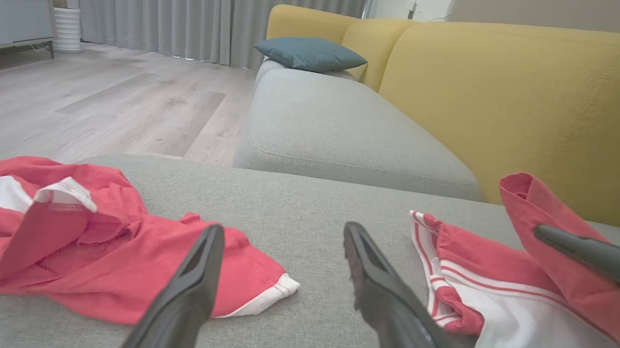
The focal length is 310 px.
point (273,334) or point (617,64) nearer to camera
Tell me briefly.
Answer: Point (273,334), by the look of it.
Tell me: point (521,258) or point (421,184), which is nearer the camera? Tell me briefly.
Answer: That's point (521,258).
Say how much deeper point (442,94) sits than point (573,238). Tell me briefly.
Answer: Depth difference is 84.5 centimetres.
